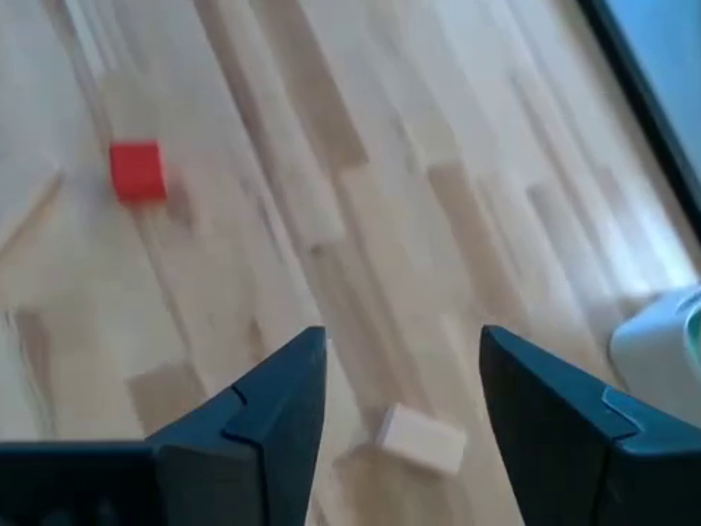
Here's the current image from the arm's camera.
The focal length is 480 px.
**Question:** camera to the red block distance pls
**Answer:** 29.9cm

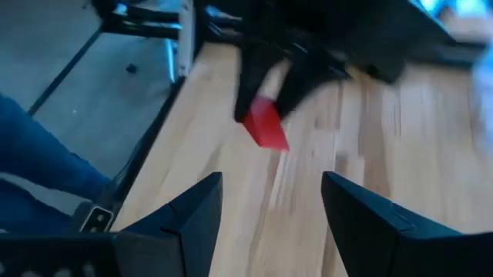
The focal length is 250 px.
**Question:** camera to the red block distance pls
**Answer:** 20.3cm

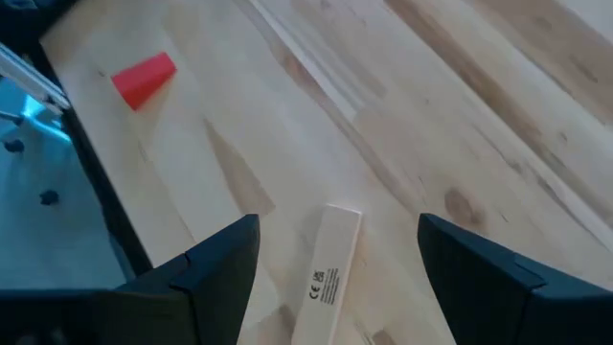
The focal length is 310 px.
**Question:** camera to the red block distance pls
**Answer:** 31.0cm

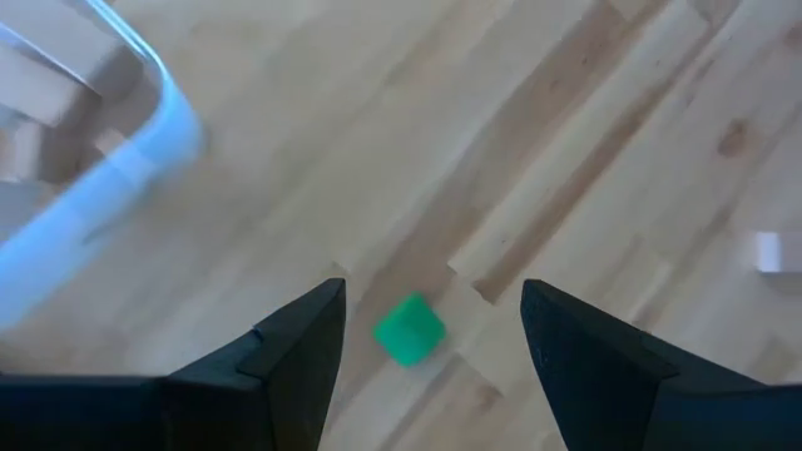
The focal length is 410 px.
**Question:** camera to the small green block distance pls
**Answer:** 25.2cm

